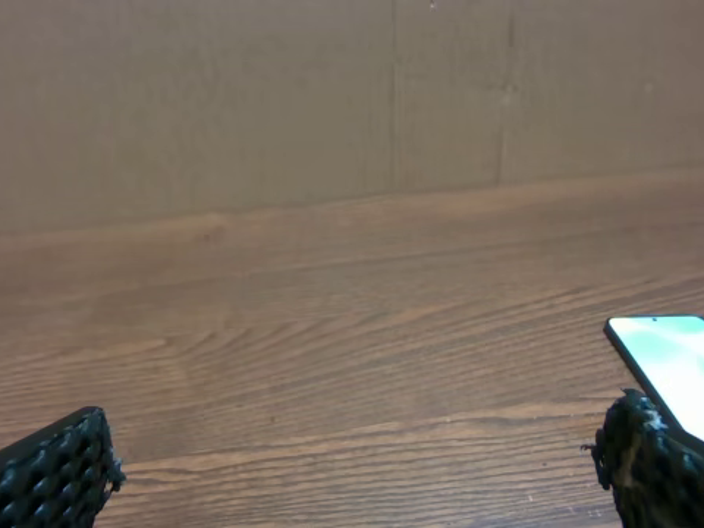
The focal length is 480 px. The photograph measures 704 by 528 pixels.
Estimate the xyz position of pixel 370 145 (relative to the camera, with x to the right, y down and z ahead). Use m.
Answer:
(0.023, -0.149, 0.602)

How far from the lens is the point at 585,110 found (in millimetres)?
623

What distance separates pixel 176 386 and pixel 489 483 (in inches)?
8.62

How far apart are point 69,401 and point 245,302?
6.12 inches

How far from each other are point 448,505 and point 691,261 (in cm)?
36.5

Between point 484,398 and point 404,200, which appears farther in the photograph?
point 404,200

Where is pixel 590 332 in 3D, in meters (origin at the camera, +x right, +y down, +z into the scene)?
(0.186, 0.053, 0.373)

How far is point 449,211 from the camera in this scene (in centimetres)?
57.7

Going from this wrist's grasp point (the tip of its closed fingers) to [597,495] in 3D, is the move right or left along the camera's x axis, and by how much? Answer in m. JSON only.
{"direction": "right", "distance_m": 0.135}

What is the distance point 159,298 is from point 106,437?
0.369m

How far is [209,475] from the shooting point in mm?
277

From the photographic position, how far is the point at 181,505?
0.262 m

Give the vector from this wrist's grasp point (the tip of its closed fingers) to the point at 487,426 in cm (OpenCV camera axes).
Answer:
(8.7, 6.8, 20.5)

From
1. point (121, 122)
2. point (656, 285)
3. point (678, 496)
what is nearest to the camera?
point (678, 496)

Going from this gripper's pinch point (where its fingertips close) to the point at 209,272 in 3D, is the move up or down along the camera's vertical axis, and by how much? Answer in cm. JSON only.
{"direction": "up", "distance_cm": 2.6}

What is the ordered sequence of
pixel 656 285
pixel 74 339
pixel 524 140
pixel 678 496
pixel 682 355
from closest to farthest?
1. pixel 678 496
2. pixel 682 355
3. pixel 74 339
4. pixel 656 285
5. pixel 524 140

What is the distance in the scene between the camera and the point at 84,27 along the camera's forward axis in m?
0.501

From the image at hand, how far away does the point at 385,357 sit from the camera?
0.359 metres

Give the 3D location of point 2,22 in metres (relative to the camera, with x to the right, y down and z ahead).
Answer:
(-0.365, -0.252, 0.488)

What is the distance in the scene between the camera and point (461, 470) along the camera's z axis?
10.77 inches

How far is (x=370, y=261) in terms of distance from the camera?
0.483m

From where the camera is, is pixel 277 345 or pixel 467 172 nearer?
pixel 277 345

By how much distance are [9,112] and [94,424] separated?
58.5 cm

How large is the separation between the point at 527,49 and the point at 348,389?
0.477m

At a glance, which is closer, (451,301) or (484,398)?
(484,398)

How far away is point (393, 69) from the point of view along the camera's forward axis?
566mm

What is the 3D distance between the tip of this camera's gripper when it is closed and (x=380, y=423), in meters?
0.222
